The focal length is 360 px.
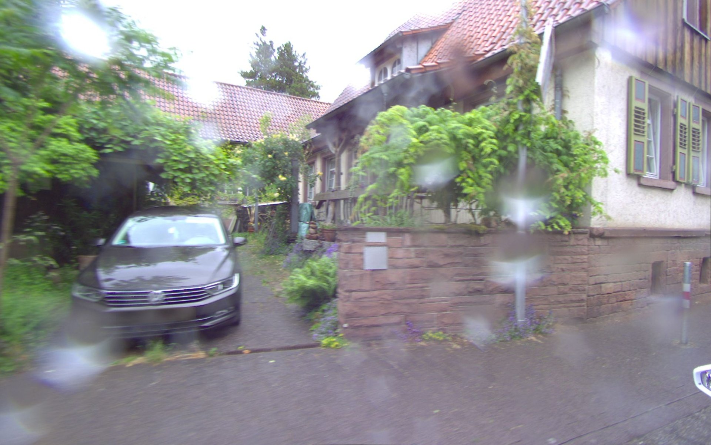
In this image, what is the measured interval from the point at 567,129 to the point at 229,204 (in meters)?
14.9

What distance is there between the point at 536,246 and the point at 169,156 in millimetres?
6366

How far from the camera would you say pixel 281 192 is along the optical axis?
11.4 meters

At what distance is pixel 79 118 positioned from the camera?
20.8 ft

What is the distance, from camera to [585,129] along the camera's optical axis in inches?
190

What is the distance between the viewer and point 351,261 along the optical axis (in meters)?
4.23

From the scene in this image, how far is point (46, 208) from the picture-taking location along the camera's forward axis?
22.9 ft

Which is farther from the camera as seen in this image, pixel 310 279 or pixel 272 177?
pixel 272 177

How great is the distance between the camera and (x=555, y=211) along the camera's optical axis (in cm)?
478

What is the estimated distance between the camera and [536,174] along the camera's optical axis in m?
5.06

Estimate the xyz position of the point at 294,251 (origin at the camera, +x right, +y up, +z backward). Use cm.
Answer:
(-158, -62, -905)

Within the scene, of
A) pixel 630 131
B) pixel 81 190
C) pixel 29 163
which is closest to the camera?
pixel 29 163

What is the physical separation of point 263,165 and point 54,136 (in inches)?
221

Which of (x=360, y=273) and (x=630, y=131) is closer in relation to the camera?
(x=360, y=273)

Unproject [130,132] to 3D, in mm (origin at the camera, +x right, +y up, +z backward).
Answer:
(-4286, 1675, -6875)

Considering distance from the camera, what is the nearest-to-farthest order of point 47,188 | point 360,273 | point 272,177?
1. point 360,273
2. point 47,188
3. point 272,177

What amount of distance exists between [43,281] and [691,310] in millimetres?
8895

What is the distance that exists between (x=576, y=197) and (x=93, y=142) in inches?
324

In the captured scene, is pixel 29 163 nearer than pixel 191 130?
Yes

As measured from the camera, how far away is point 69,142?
5609mm

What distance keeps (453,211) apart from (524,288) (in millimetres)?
2936

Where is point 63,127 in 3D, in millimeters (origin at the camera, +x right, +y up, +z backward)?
(-4628, 1481, -5727)

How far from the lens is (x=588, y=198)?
4.92m
